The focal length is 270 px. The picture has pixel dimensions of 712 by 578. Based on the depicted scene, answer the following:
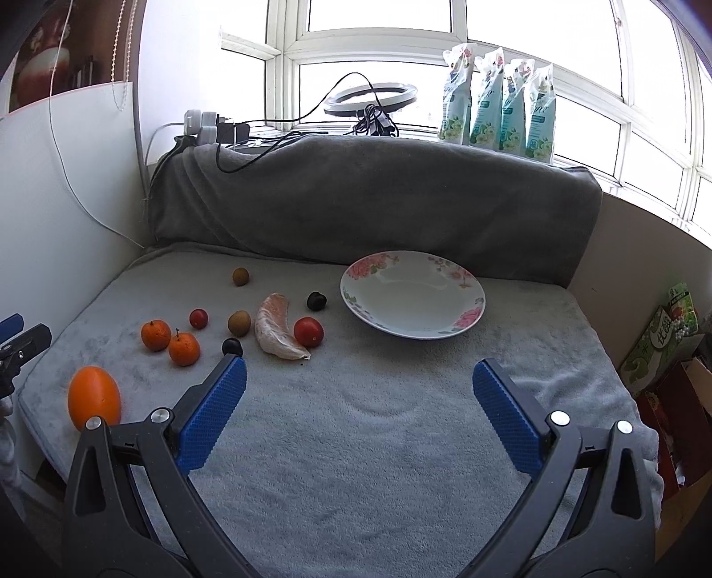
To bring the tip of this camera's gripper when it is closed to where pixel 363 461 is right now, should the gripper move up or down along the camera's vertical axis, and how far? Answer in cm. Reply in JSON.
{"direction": "down", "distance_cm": 10.1}

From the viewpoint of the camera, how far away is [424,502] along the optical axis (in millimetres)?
144

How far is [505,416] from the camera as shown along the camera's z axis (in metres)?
0.075

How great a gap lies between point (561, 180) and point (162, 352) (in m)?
0.574

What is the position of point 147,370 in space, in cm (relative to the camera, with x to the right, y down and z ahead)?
(-23.7, 10.1, 23.0)

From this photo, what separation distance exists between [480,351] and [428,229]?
7.41 inches

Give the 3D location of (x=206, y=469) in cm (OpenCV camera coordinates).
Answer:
(-12.1, 15.0, 15.5)

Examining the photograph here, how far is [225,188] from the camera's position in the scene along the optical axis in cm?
38.1

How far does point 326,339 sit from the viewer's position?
11.60 inches

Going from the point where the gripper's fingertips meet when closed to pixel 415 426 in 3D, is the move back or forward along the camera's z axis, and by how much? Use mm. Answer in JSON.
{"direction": "forward", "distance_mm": 74}

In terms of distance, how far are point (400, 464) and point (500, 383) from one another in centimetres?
13.7

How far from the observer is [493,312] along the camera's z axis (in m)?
0.330

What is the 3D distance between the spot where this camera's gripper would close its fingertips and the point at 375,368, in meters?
0.141

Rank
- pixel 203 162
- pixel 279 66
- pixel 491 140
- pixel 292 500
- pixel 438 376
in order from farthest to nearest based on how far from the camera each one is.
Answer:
1. pixel 279 66
2. pixel 491 140
3. pixel 203 162
4. pixel 438 376
5. pixel 292 500

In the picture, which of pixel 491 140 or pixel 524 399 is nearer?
pixel 524 399

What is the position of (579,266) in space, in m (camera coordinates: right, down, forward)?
(0.379, -0.025, 0.355)

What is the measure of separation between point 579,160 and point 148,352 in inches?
61.48

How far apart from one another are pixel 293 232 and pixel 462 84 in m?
0.411

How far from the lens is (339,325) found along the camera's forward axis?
0.313 m

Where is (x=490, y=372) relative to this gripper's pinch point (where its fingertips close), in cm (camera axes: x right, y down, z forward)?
(5.0, -0.2, -3.7)

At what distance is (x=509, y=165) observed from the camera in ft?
1.003

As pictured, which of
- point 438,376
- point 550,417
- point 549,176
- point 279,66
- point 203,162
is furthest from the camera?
point 279,66

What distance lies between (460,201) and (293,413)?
12.81 inches

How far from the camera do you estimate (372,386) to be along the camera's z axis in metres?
0.243

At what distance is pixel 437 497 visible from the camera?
146mm

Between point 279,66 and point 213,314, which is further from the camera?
point 279,66

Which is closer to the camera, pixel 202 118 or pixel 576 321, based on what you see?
pixel 576 321
